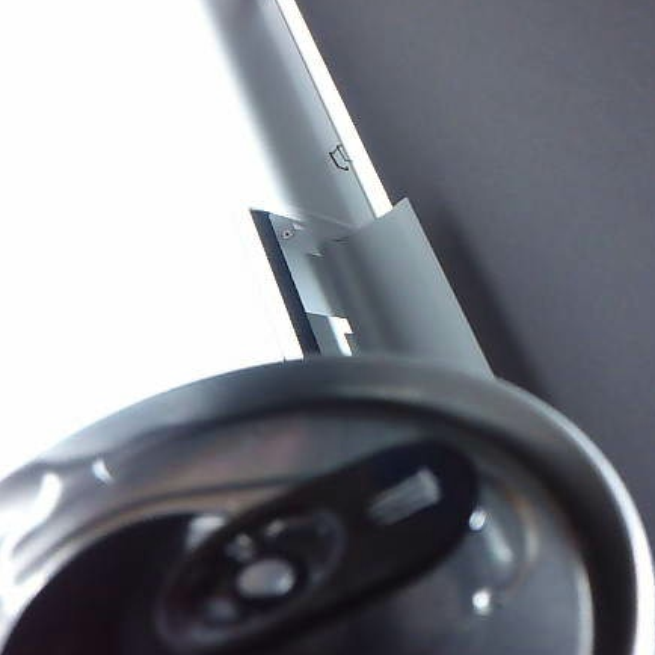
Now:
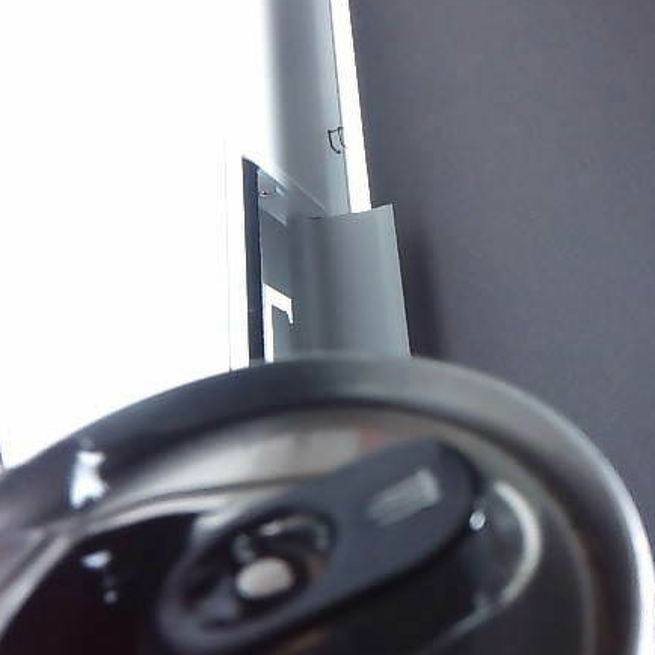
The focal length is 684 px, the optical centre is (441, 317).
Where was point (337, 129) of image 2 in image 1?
[336, 148]
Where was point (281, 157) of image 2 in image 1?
[290, 196]
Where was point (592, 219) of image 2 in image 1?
[604, 131]
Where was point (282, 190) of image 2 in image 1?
[301, 225]
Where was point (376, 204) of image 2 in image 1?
[395, 201]
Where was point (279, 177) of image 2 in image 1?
[294, 214]
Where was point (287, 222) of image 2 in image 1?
[320, 253]
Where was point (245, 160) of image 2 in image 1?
[253, 211]
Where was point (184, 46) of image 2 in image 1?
[160, 131]
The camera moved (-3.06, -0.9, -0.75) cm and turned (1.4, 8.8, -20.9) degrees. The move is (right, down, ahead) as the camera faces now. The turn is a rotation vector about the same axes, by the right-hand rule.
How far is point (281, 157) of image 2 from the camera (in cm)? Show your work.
Match in image 1: (290, 196)
Lens distortion: small
Corrected for the turn = (290, 196) rotated by (-1.4, -8.8, 20.9) degrees = (232, 141)
Disparity in x = 232 − 281 = -49 px
Pixels from centre = 232 − 441 = -209 px
Depth = (focal length × move right − pixels from centre × move ahead) / disparity = (684 × (-3.06) − (-209) × (-0.75)) / (-49) = (-2093.04 − 156.75) / (-49) = -2249.79 / (-49) = 45.9 cm
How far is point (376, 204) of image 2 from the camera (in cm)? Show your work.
Match in image 1: (395, 201)
Lens distortion: small
Corrected for the turn = (395, 201) rotated by (-1.4, -8.8, 20.9) degrees = (333, 188)
Disparity in x = 333 − 376 = -43 px
Pixels from centre = 333 − 441 = -108 px
Depth = (focal length × move right − pixels from centre × move ahead) / disparity = (684 × (-3.06) − (-108) × (-0.75)) / (-43) = (-2093.04 − 81) / (-43) = -2174.04 / (-43) = 50.6 cm
